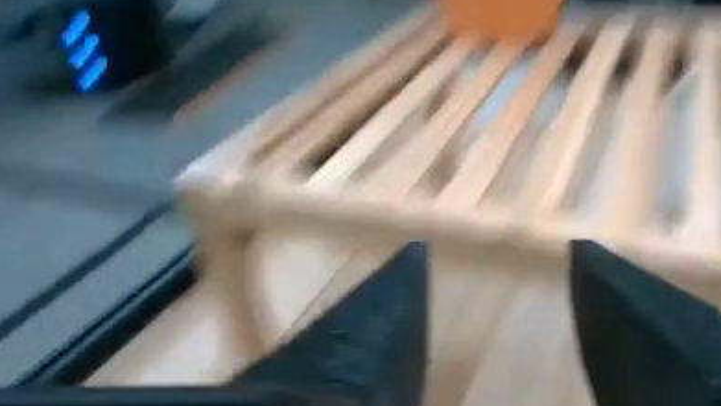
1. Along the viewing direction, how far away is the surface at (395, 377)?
7.3 cm
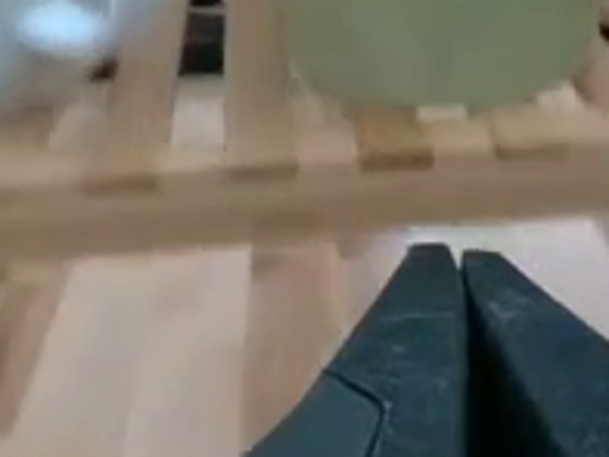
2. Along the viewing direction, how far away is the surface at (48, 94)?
24.2 cm
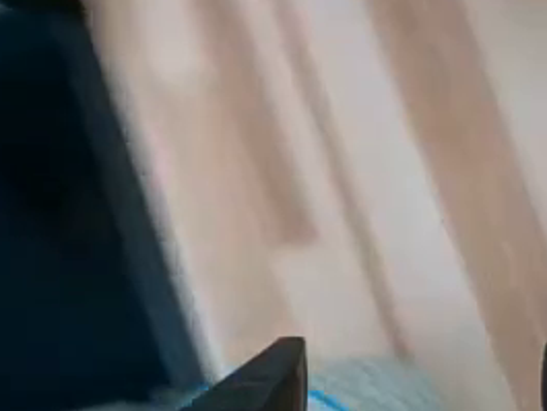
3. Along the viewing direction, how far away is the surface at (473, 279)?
28.0 cm
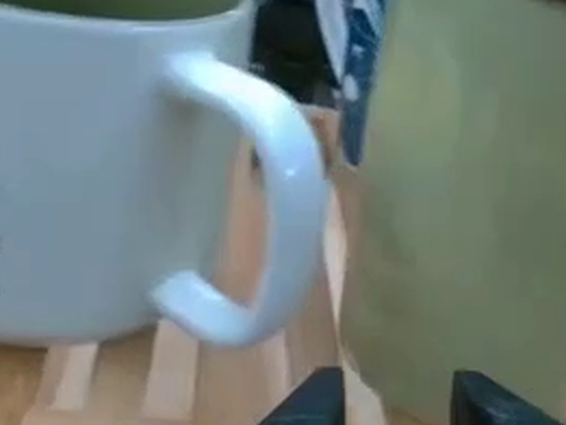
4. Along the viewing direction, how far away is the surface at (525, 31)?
14.0 cm
